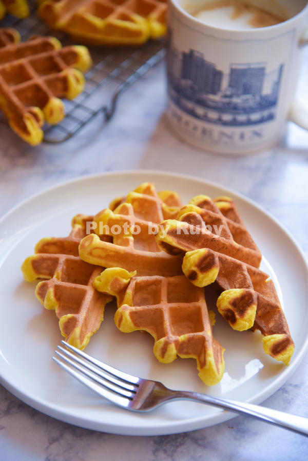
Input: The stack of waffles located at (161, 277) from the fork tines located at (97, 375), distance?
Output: ~0.065 m
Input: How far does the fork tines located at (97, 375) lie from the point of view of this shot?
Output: ~0.387 m
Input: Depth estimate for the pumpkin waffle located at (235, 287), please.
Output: ~0.405 m
